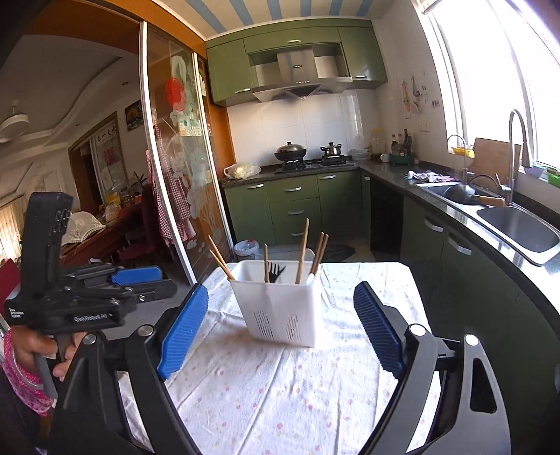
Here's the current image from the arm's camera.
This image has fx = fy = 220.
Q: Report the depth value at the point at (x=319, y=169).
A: 1.83 m
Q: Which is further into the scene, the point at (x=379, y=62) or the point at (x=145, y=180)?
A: The point at (x=145, y=180)
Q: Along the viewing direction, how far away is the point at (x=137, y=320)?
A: 1.45 m
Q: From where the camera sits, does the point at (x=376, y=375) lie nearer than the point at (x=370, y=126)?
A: Yes
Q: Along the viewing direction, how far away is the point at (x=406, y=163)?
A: 1.60 m
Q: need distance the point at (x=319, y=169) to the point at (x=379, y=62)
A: 1.35 m
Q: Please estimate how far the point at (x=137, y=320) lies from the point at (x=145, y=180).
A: 1.98 m
